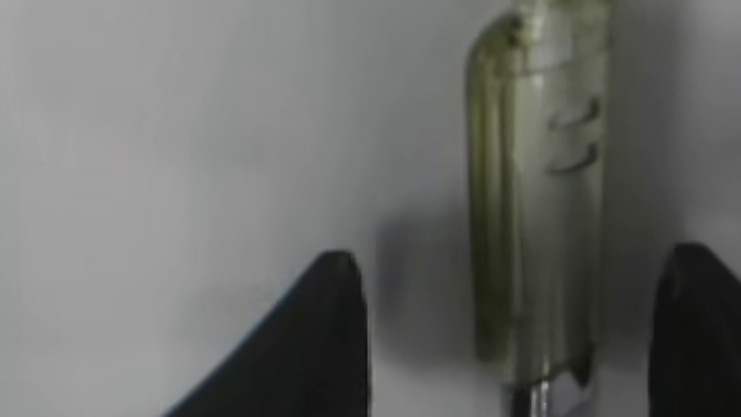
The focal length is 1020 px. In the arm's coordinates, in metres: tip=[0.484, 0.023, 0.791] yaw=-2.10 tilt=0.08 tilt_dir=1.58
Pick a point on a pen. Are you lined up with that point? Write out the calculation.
Pen: at (542, 227)
Going straight down, the gripper lands at: (502, 277)
Gap right in the picture ≈ 0.004 m
Gap up in the picture ≈ 0.013 m
Picture right, in the arm's axes = (cos(yaw), sin(yaw)) = (cos(-2.10), sin(-2.10)) = (-0.505, -0.863)
Picture up, in the arm's axes = (-sin(yaw), cos(yaw)) = (0.863, -0.505)
Move = gap right × picture right + gap up × picture up = 0.004 × (-0.505, -0.863) + 0.013 × (0.863, -0.505) = (0.009, -0.010) m
Target = tip + move = (0.484, 0.023) + (0.009, -0.010) = (0.493, 0.013) m
Length of the move = √(0.009² + (-0.010)²) = 0.013 m
Lined up (within 0.02 m)? 0.013 < 0.02, so yes
